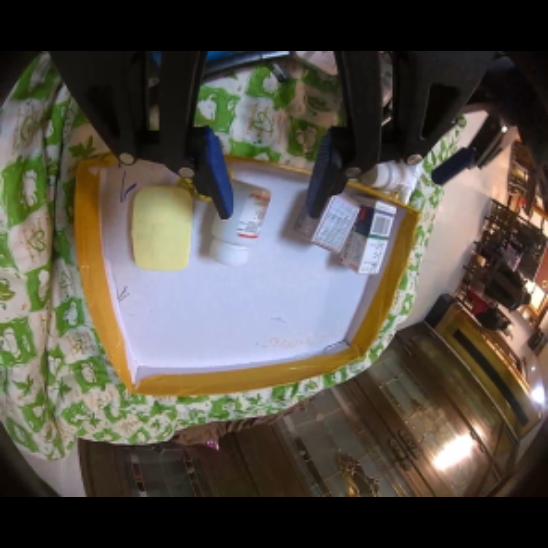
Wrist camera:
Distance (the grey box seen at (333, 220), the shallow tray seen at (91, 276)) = 0.20 meters
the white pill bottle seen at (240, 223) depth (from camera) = 0.14 meters
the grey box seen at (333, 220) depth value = 0.16 meters
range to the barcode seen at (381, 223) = 0.18 meters
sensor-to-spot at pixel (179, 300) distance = 0.18 meters
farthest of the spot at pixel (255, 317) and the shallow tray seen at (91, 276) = the spot at pixel (255, 317)
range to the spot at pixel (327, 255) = 0.22 meters
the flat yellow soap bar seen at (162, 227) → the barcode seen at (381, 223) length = 0.19 meters
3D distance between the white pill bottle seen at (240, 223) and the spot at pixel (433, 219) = 0.33 meters
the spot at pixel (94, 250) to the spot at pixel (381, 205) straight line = 0.25 meters
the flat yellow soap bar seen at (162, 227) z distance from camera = 0.13 meters
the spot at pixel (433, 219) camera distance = 0.28 meters
